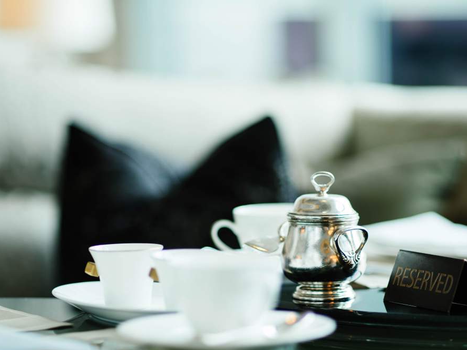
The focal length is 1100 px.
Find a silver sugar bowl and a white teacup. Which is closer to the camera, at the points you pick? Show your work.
Silver sugar bowl: at (322, 246), depth ≈ 98.7 cm
White teacup: at (225, 290), depth ≈ 81.7 cm
Compare the depths: 81.7 < 98.7
Closer: white teacup
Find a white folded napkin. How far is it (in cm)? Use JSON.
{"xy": [448, 237], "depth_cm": 132.4}
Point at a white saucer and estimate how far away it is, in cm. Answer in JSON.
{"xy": [236, 349], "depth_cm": 80.2}
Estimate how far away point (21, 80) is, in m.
1.737
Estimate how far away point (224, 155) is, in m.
1.661
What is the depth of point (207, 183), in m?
1.631
